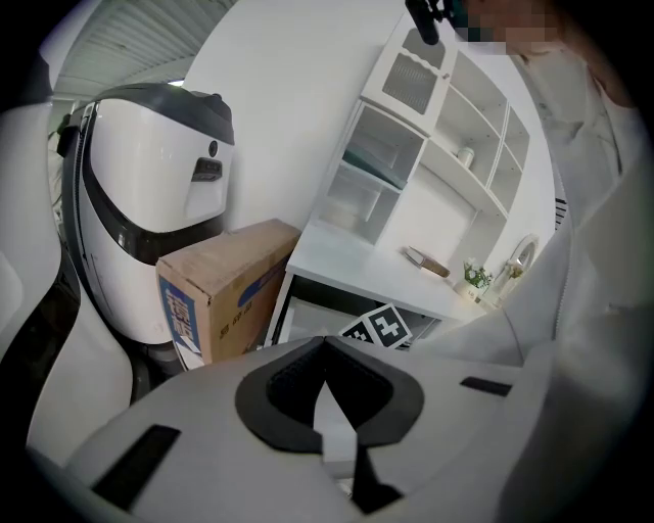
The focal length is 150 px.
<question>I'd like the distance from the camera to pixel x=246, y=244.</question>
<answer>About 40.9 cm.</answer>
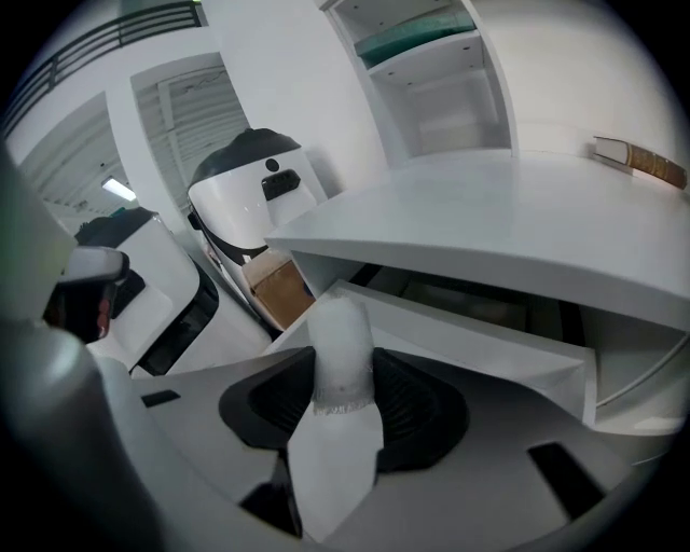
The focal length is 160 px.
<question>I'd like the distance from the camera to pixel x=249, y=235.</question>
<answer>About 50.5 cm.</answer>
